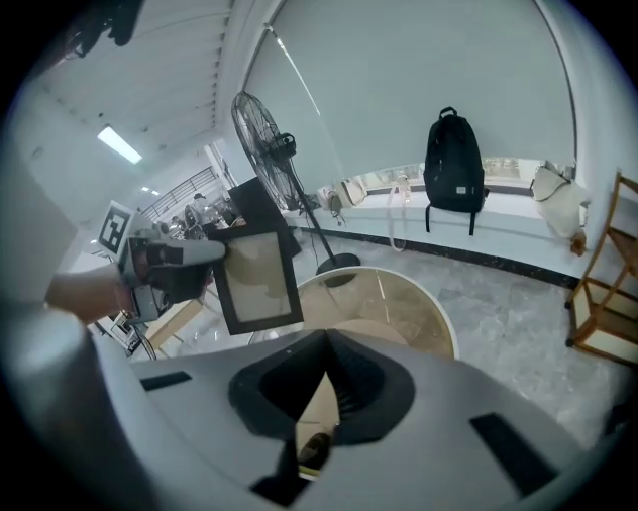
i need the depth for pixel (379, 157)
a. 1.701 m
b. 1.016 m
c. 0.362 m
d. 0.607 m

b. 1.016 m

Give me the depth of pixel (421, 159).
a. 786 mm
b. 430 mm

a. 786 mm

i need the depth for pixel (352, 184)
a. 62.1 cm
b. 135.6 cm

b. 135.6 cm

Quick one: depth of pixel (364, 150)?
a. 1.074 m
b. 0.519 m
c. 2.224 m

a. 1.074 m

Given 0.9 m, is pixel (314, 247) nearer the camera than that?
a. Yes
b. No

b. No

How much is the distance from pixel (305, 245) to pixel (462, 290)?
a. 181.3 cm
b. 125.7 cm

a. 181.3 cm

